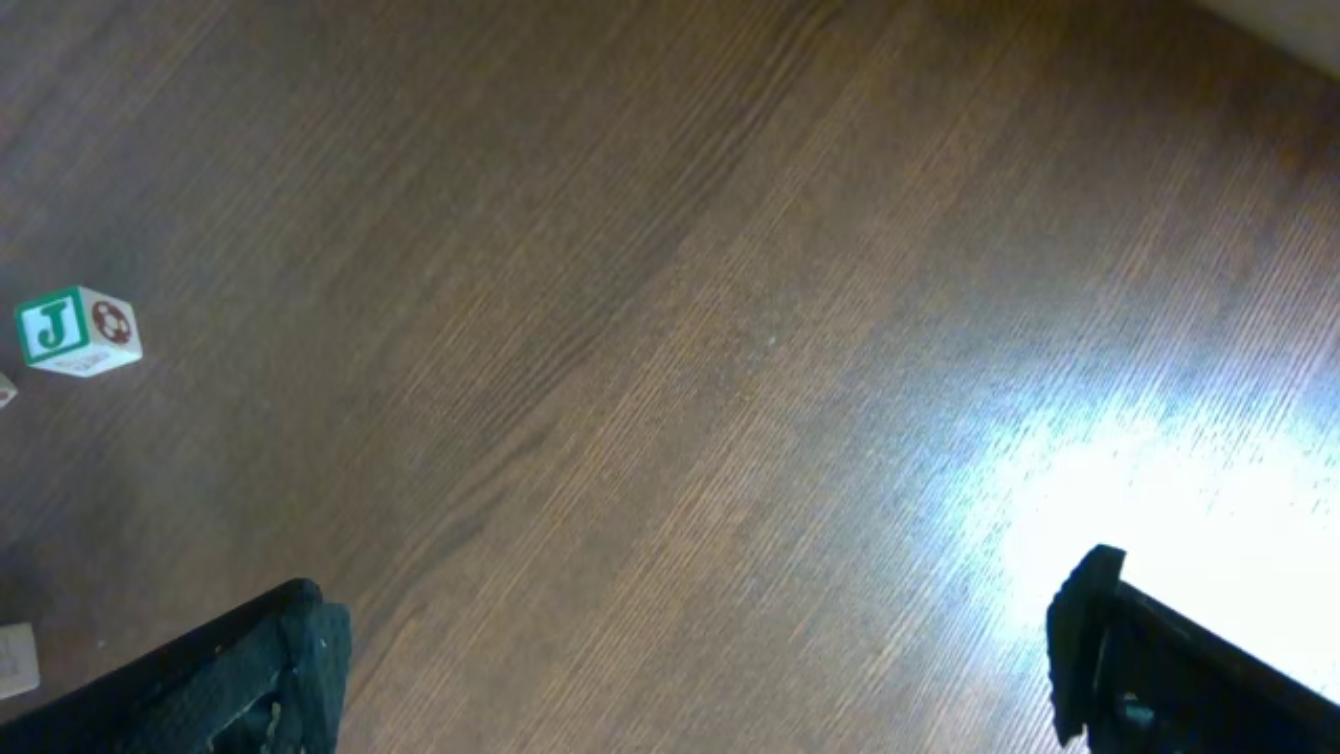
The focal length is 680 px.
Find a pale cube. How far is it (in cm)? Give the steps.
Location: (76, 325)
Edges: (68, 291), (90, 376)
Span in pixels = sqrt((90 - 68)^2 + (376 - 291)^2) = 88 px
True span ≈ 4.2 cm
Distance = focal length * true span / span in pixels = 680 * 4.2 / 88 = 32.5 cm
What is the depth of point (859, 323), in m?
0.33
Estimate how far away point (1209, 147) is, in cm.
34.2
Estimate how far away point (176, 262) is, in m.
0.34
